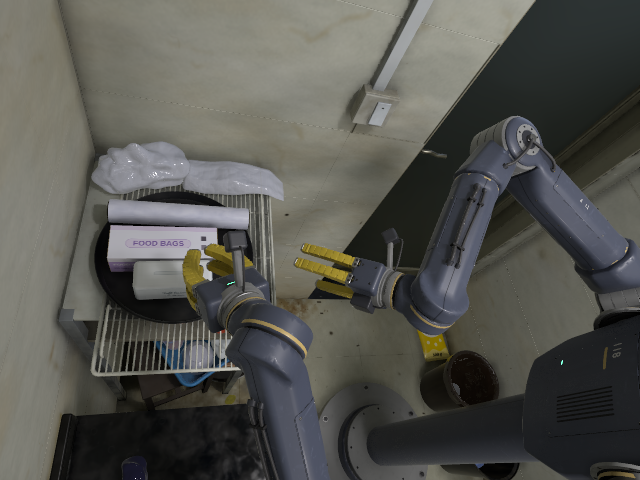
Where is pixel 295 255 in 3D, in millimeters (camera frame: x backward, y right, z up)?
(-1561, -98, -62)

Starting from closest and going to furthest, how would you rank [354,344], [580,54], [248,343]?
[248,343]
[580,54]
[354,344]

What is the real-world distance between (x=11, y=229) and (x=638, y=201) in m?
1.635

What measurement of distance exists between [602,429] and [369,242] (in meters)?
1.247

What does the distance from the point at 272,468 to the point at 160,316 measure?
0.424m

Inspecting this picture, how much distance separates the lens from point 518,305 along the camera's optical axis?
5.566 feet

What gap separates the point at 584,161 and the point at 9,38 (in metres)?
1.555

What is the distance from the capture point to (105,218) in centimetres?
85.6

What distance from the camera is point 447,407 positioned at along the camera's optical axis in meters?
1.801

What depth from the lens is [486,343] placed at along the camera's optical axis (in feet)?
6.107

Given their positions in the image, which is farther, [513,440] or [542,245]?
[542,245]

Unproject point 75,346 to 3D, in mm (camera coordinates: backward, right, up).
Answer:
(-891, -559, -244)

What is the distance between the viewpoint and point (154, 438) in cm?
89.0

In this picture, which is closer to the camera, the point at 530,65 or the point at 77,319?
the point at 77,319

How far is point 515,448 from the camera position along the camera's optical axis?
0.917 meters

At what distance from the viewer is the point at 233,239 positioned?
1.616 ft

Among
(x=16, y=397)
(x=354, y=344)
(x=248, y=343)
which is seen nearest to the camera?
(x=248, y=343)

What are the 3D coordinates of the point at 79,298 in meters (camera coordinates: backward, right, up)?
(-0.761, -0.469, -0.114)

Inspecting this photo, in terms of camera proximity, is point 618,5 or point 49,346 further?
point 618,5

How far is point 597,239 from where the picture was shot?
75.7cm

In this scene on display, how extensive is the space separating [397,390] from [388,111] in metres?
1.470

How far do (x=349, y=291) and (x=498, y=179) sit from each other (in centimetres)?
32.5

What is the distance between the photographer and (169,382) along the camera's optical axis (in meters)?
1.259
